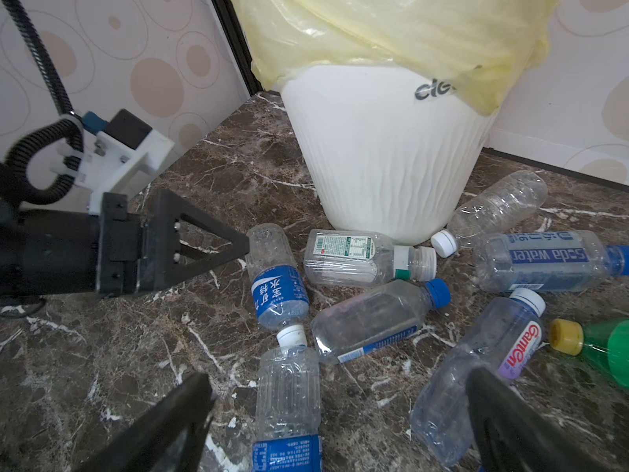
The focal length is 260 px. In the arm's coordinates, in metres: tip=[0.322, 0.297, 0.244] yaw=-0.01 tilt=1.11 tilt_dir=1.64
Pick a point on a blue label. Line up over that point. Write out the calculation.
Blue label: at (291, 454)
Spot straight below the gripper: (370, 422)
Error right in the image ≈ -0.065 m
Error up in the image ≈ -0.023 m
Image right, in the arm's axes = (cos(yaw), sin(yaw)) = (cos(-0.01), sin(-0.01)) = (1.000, -0.010)
Image up, in the arm's axes = (-sin(yaw), cos(yaw)) = (0.010, 1.000)
Move = error right × image right + error up × image up = -0.065 × (1.000, -0.010) + (-0.023) × (0.010, 1.000) = (-0.065, -0.022) m
Target = tip + move = (0.322, 0.297) + (-0.065, -0.022) = (0.257, 0.275) m
Distance to move = √((-0.065)² + (-0.022)²) = 0.069 m
Lined up already (within 0.02 m)? 0.069 ≥ 0.02, so no
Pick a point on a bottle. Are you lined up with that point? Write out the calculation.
Bottle: at (383, 315)
Spot straight below the gripper: (370, 422)
Error right in the image ≈ 0.024 m
Error up in the image ≈ 0.087 m
Image right, in the arm's axes = (cos(yaw), sin(yaw)) = (cos(-0.01), sin(-0.01)) = (1.000, -0.010)
Image up, in the arm's axes = (-sin(yaw), cos(yaw)) = (0.010, 1.000)
Move = error right × image right + error up × image up = 0.024 × (1.000, -0.010) + 0.087 × (0.010, 1.000) = (0.025, 0.087) m
Target = tip + move = (0.322, 0.297) + (0.025, 0.087) = (0.347, 0.384) m
Distance to move = √(0.025² + 0.087²) = 0.091 m
Lined up (within 0.02 m)? 0.091 ≥ 0.02, so no
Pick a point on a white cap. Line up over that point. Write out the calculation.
White cap: at (526, 295)
Spot straight below the gripper: (370, 422)
Error right in the image ≈ 0.179 m
Error up in the image ≈ 0.102 m
Image right, in the arm's axes = (cos(yaw), sin(yaw)) = (cos(-0.01), sin(-0.01)) = (1.000, -0.010)
Image up, in the arm's axes = (-sin(yaw), cos(yaw)) = (0.010, 1.000)
Move = error right × image right + error up × image up = 0.179 × (1.000, -0.010) + 0.102 × (0.010, 1.000) = (0.180, 0.100) m
Target = tip + move = (0.322, 0.297) + (0.180, 0.100) = (0.502, 0.397) m
Distance to move = √(0.180² + 0.100²) = 0.206 m
Lined up already (within 0.02 m)? 0.206 ≥ 0.02, so no
